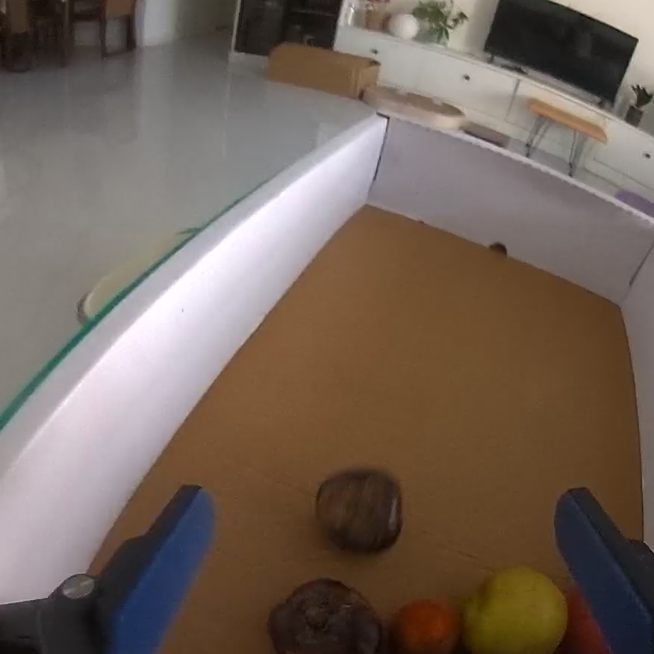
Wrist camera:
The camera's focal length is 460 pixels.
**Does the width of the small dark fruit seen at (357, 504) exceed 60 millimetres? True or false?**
false

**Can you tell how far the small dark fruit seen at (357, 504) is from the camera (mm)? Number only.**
198

